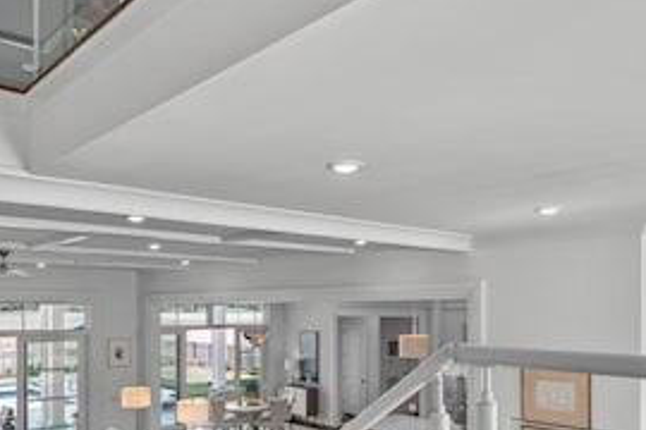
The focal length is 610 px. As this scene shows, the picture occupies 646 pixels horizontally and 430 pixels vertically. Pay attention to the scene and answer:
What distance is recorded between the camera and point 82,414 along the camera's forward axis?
910 cm

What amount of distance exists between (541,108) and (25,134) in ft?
7.45

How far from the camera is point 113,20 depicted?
2.29m

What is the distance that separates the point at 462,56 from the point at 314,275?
5732 millimetres

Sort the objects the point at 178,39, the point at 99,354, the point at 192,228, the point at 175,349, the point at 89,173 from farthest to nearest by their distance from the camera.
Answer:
the point at 175,349
the point at 99,354
the point at 192,228
the point at 89,173
the point at 178,39

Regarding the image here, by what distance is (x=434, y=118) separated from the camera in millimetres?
2127

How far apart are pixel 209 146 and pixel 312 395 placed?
10516mm

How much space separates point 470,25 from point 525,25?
12cm

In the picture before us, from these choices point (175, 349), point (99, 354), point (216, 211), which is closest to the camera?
point (216, 211)

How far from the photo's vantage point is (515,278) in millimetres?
5263

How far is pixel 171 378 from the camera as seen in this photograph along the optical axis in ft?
39.4

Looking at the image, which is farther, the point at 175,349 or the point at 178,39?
the point at 175,349

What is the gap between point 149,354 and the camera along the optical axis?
9.89 metres

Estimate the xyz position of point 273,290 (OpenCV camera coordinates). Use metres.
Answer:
(-0.68, 1.02, 7.80)

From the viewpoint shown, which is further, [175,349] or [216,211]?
[175,349]

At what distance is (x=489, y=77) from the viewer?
178 cm

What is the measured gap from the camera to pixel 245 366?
519 inches

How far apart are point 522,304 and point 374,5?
4.25 m

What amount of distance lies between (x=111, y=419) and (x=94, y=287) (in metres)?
2.17

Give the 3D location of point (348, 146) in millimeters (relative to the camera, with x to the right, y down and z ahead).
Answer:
(79, -241, 2445)

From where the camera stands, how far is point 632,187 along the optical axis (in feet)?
10.8

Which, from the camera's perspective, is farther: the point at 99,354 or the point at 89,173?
the point at 99,354

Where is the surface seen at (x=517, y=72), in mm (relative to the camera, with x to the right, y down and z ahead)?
(502, -356, 1754)
